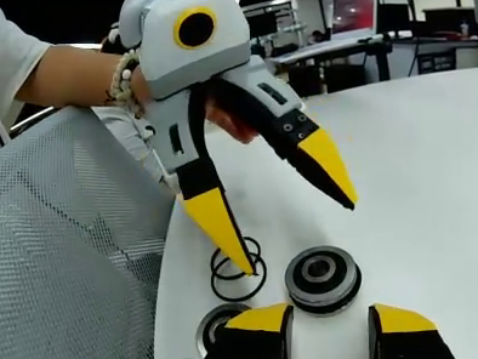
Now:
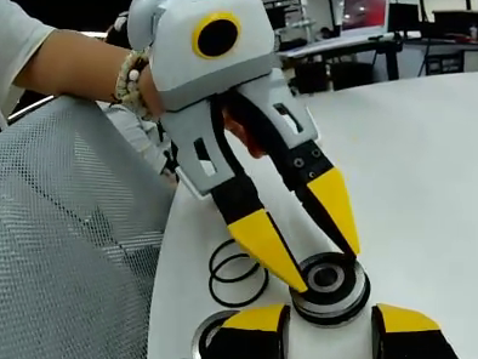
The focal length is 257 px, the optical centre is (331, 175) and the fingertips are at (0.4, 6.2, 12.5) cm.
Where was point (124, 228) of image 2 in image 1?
[126, 234]
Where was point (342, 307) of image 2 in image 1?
[334, 295]
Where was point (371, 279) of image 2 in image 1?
[362, 270]
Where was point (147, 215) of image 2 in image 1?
[148, 221]
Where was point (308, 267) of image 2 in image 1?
[302, 260]
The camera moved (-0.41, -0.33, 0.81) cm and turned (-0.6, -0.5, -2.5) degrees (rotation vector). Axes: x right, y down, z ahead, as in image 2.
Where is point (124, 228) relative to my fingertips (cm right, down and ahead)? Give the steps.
Same point in image 1: (126, 234)
Lens distortion: too large to triangulate
Depth by eye ≈ 18.3 cm
Right of the camera ≈ -19.8 cm
Down from the camera ≈ 5.0 cm
Offset = (right, down, depth) - fingertips = (-19.8, 5.0, 18.3) - (0.4, 6.2, 12.5) = (-20.2, -1.2, 5.8) cm
Between the fingers? no
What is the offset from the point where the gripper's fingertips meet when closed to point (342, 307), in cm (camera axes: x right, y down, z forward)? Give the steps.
Same point in image 1: (334, 295)
Lens distortion: too large to triangulate
Depth by eye ≈ 11.5 cm
Right of the camera ≈ 0.6 cm
Down from the camera ≈ 6.5 cm
Offset = (right, down, depth) - fingertips = (0.6, 6.5, 11.5) - (0.4, 6.2, 12.5) = (0.2, 0.3, -1.0) cm
Between the fingers? yes
